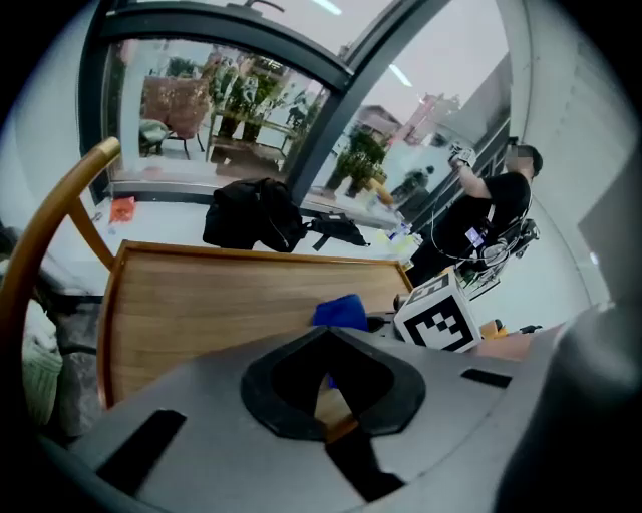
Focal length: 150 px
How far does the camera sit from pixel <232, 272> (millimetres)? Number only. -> 204
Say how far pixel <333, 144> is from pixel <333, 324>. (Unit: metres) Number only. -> 0.627
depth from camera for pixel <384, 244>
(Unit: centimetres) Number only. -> 119.7
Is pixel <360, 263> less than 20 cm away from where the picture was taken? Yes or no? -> No.
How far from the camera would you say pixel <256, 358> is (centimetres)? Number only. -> 6.0
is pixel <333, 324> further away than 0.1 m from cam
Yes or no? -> Yes.
